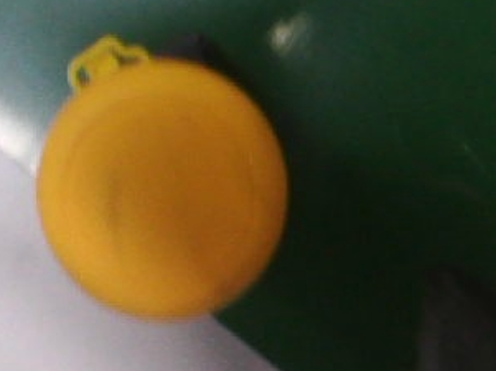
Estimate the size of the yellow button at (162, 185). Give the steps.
True size: about 3.7 cm
Edges: (162, 60), (162, 317)
Size in pixels = 317 - 60 = 257 px
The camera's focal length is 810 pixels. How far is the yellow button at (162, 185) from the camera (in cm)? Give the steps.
Depth = focal length * true size / size in pixels = 810 * 3.7 / 257 = 11.7 cm
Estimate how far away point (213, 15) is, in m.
0.188
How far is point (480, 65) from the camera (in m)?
0.184
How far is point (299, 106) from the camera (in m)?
0.189
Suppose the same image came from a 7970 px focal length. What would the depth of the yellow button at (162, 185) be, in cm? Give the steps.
Depth = focal length * true size / size in pixels = 7970 * 3.7 / 257 = 114.7 cm
